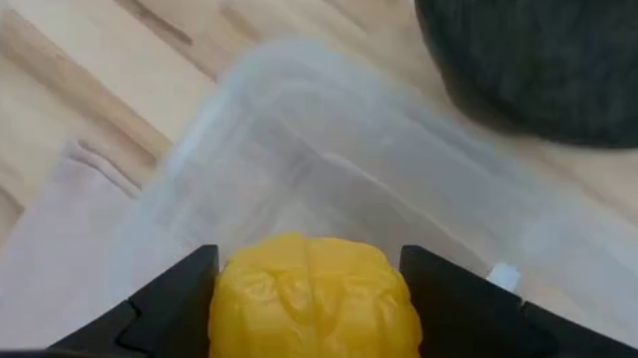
Which of pixel <478, 246> or pixel <187, 326> is the shorter distance from the camera?

pixel <187, 326>

Find the difference in distance from the camera, pixel <15, 263> versus pixel <438, 270>.

about 15.9 cm

Tell me the distance from the viewpoint to the tupperware near <294, 146>.

about 23.6 cm

Does pixel <399, 39> sit beyond the 50 cm mark from the camera? Return a boolean.

false

